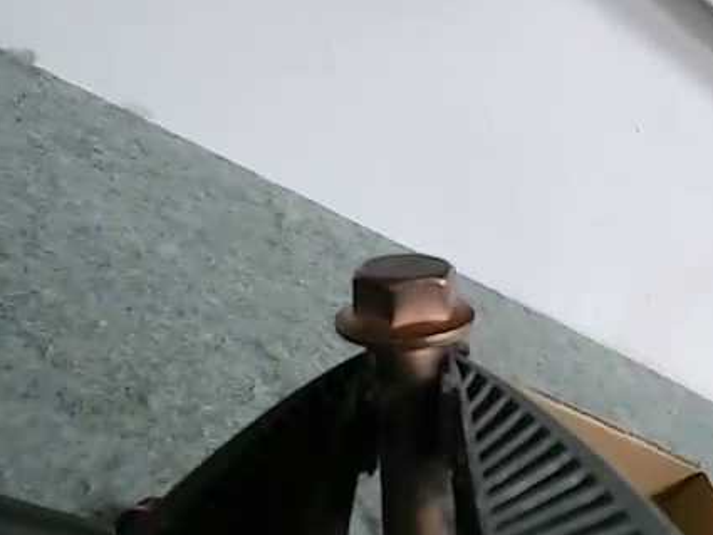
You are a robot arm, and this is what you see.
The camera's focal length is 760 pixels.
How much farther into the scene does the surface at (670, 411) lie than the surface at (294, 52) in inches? The gap is 5.0 inches.
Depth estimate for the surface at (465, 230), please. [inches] Somewhere near 21.2 inches.
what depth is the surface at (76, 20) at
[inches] Roughly 16.3 inches.
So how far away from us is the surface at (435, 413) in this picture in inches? Close to 4.8 inches.
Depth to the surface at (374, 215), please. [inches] The depth is 20.4 inches.
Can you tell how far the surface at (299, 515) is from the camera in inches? Roughly 3.7 inches.
